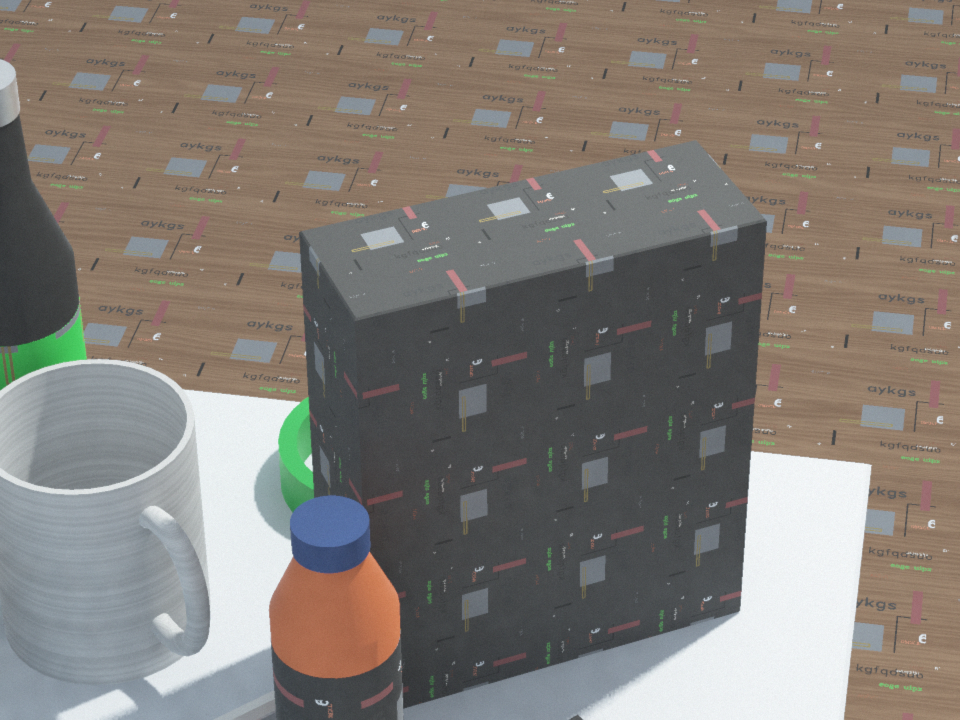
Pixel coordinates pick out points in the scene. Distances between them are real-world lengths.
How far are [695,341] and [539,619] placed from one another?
0.471 feet

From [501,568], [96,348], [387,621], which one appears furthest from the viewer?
[96,348]

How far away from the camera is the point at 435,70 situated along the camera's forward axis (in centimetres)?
318.6

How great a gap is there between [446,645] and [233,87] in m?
2.08

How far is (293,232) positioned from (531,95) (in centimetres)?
37.8

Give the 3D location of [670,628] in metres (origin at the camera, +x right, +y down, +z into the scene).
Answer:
(0.083, 0.117, 1.185)

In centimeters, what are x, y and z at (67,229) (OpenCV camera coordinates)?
(-44.3, -14.0, 292.9)

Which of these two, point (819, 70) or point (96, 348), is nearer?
point (96, 348)

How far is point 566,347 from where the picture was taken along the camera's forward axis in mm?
1069

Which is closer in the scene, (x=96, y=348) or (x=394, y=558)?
(x=394, y=558)

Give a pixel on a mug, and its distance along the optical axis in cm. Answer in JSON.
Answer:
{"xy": [106, 546], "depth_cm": 111.8}

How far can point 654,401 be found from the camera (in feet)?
3.62

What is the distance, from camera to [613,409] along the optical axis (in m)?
1.10

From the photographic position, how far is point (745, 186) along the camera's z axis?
2986 mm

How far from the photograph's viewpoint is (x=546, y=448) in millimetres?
1096

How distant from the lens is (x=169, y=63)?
10.506 ft

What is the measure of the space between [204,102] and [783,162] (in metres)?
0.67

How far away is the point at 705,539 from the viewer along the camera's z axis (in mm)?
1162
